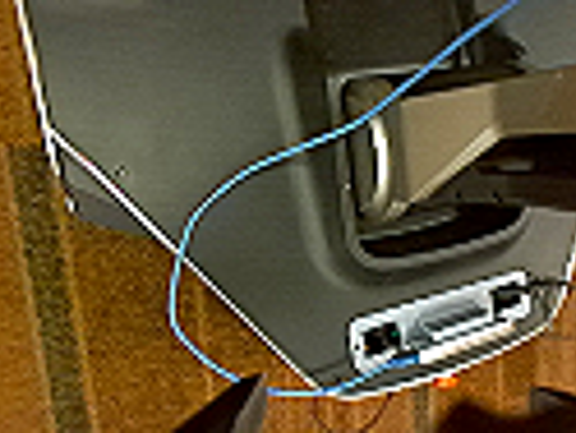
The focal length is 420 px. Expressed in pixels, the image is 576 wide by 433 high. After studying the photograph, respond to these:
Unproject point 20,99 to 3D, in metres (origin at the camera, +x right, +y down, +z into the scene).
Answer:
(-0.359, -0.159, 0.600)

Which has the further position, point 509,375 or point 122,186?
point 509,375

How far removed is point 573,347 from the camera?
970 mm

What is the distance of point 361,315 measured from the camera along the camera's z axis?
39.9 centimetres

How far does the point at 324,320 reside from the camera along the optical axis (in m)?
0.390

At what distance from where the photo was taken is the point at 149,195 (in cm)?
36.0

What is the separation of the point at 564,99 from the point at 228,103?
0.855 feet

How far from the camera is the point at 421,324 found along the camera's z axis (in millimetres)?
414

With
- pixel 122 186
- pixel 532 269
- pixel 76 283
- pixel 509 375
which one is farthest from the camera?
pixel 509 375

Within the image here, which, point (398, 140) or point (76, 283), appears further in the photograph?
point (76, 283)

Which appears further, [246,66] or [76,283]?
[76,283]

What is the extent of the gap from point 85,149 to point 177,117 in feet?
0.250

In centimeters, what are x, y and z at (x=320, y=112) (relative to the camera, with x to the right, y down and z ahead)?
(2.9, -9.1, 36.3)

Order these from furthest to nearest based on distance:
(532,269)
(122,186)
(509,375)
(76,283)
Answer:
(509,375)
(76,283)
(532,269)
(122,186)

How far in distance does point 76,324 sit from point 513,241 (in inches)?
24.30

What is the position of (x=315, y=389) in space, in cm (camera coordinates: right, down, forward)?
(2.5, 15.6, 37.6)

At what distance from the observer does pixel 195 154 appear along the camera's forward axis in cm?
36.5

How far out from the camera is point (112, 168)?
14.00 inches

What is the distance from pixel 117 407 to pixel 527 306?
617 mm

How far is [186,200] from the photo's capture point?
0.364 m

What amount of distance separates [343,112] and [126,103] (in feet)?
0.582

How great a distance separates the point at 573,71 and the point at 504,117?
45 millimetres

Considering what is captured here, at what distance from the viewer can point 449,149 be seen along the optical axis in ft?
0.837
